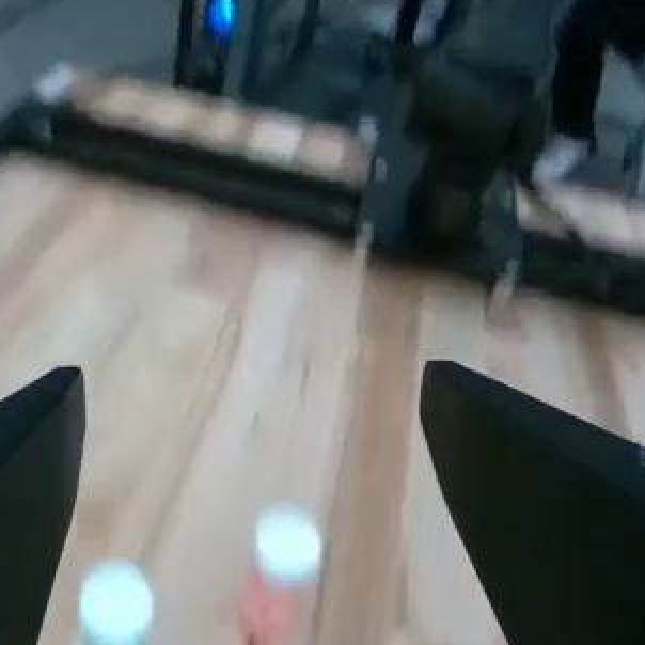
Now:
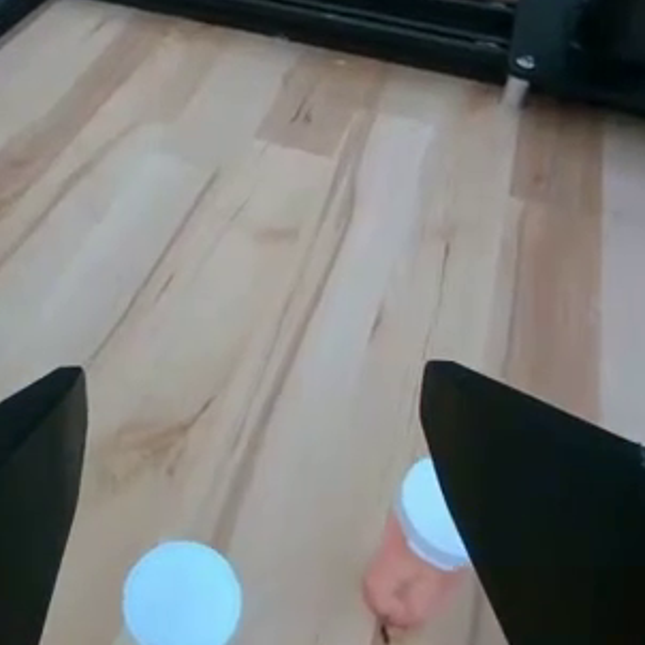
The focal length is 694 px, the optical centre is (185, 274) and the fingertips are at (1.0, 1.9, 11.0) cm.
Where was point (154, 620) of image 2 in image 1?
[107, 614]
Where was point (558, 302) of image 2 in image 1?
[382, 414]
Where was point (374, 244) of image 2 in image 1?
[254, 368]
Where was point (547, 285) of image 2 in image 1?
[376, 401]
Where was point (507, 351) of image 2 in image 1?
[344, 450]
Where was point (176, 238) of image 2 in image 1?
[106, 360]
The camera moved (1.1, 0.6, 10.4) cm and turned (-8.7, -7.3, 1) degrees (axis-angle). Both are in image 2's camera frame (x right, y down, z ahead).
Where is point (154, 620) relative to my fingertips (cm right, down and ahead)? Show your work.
Match in image 1: (107, 614)
Lens distortion: small
Without the rotation = (107, 614) rotated by (8.7, 7.3, -1) degrees = (203, 490)
Disparity in y = 490 - 620 = -130 px
Pixels from centre = 490 - 274 = 216 px
Depth = (focal length * move down - pixels from centre * move ahead) / disparity = (694 * 0.6 - 216 * 10.4) / (-130) = (416.4 - 2246.4) / (-130) = -1830 / (-130) = 14.1 cm
Right of the camera = (x - centre x) * depth / focal length = (154 - 185) * 14.1 / 694 = -0.6 cm
Down from the camera = (y - centre y) * depth / focal length = (620 - 274) * 14.1 / 694 = 7.0 cm
From the fingertips = (right, down, depth) - fingertips = (-0.6, 7.0, 14.1) - (1.0, 1.9, 11.0) = (-1.6, 5.1, 3.1) cm
If I closed now, would that point be between the fingertips? no
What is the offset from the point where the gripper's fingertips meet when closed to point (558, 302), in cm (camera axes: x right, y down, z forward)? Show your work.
Match in image 1: (382, 414)
Lens distortion: small
Without the rotation = (382, 414) rotated by (8.7, 7.3, -1) degrees = (479, 306)
Disparity in x = 479 - 558 = -79 px
Pixels from centre = 479 - 185 = 294 px
Depth = (focal length * move right - pixels from centre * move ahead) / disparity = (694 * 1.1 - 294 * 10.4) / (-79) = (763.4 - 3057.6) / (-79) = -2294.2 / (-79) = 29.0 cm
Right of the camera ~ 15.7 cm
Down from the camera ~ 1.2 cm
From the fingertips = (right, down, depth) - fingertips = (15.7, 1.2, 29.0) - (1.0, 1.9, 11.0) = (14.7, -0.7, 18.0) cm
If I closed now, would that point be between the fingertips? no
